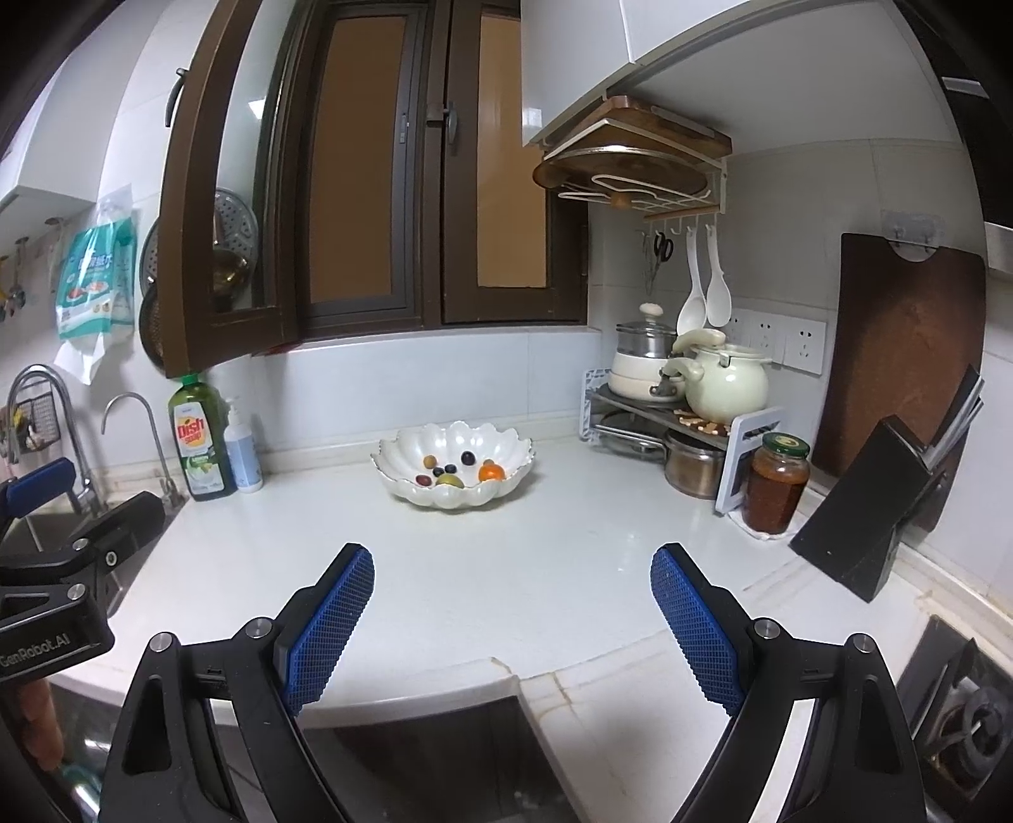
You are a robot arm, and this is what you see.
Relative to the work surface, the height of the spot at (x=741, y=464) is 9.5 cm.
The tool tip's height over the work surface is 24.4 cm.
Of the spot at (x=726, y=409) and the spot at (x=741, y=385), the spot at (x=726, y=409) is lower.
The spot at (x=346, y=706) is 0.0 cm above the work surface.
